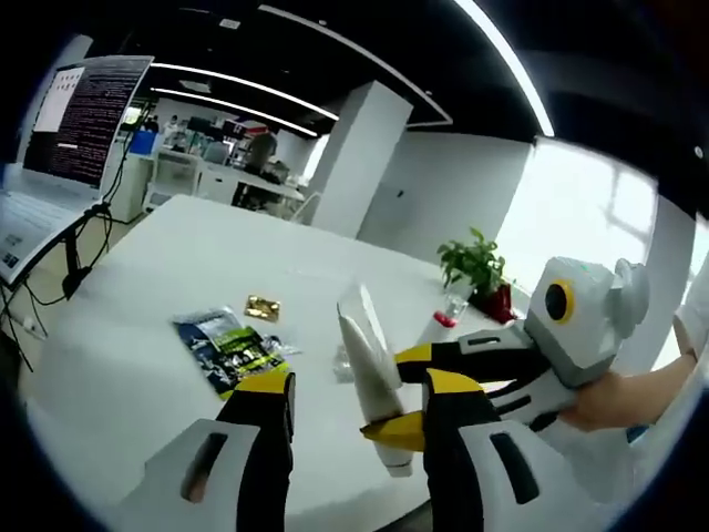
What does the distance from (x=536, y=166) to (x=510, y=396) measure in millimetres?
3046

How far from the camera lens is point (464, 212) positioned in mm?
2754

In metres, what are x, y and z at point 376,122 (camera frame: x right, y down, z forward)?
(0.220, -1.907, 2.707)

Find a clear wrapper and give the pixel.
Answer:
(345, 364)

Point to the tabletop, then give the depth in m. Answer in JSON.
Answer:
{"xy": [167, 255], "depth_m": 0.400}

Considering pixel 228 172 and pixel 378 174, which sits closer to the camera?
pixel 228 172

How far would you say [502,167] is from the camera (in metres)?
2.381

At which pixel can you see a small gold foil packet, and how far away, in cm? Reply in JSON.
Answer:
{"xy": [264, 306], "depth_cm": 42.1}

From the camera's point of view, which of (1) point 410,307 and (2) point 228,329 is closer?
(2) point 228,329

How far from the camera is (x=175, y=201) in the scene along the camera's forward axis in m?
0.719

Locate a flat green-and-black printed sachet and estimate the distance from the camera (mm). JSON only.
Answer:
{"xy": [232, 349], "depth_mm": 283}

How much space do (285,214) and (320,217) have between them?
0.564 meters

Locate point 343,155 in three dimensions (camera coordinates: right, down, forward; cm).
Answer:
(-19.8, -140.2, 275.9)

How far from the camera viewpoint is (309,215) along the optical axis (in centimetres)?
300.0

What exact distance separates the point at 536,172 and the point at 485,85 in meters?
1.193

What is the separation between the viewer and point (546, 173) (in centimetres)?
191.4

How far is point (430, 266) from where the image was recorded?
1666 millimetres

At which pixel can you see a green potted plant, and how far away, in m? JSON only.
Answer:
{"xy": [472, 266], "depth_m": 1.019}

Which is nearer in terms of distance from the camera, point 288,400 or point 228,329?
point 288,400

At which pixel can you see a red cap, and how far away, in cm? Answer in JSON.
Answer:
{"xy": [445, 321], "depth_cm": 36.9}

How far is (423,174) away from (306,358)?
3584 millimetres

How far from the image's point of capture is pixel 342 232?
10.736 ft

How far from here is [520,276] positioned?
2117mm
